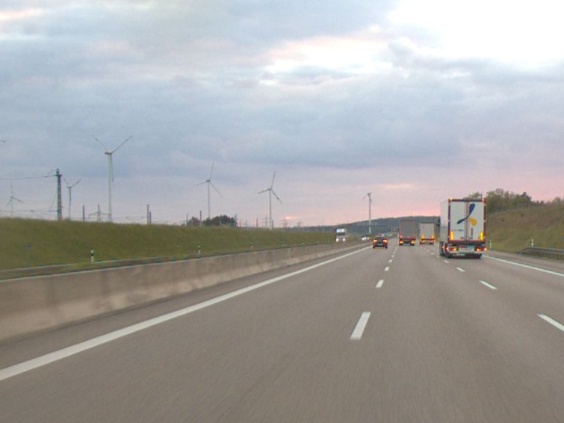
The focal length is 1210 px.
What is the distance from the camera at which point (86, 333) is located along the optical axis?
19.1 meters

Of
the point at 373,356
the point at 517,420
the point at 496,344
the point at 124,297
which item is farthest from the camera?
the point at 124,297

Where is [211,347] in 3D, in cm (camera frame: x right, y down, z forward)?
(-95, 177, 1660)

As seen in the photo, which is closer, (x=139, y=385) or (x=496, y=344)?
(x=139, y=385)

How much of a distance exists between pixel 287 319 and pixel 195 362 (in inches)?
292

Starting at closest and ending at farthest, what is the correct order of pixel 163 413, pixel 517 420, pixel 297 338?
pixel 517 420 < pixel 163 413 < pixel 297 338

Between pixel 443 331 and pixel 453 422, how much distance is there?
9.41m

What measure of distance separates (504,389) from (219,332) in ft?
25.3

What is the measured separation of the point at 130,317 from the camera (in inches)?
894

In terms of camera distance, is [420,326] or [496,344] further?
[420,326]

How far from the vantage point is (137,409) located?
1080 centimetres

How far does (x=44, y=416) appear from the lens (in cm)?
1047

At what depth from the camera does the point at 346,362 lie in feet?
48.1

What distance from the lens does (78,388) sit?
12401 mm

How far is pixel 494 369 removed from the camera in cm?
1373

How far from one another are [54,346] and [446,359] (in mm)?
5510

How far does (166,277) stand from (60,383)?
16.3 m

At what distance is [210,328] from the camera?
65.0ft

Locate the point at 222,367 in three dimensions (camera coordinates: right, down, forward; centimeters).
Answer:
(-68, 174, 1423)

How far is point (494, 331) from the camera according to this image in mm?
19135

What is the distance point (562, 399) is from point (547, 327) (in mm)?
9386

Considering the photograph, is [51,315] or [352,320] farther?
[352,320]

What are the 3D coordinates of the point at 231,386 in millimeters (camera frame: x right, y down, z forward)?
(-502, 1689, 12282)
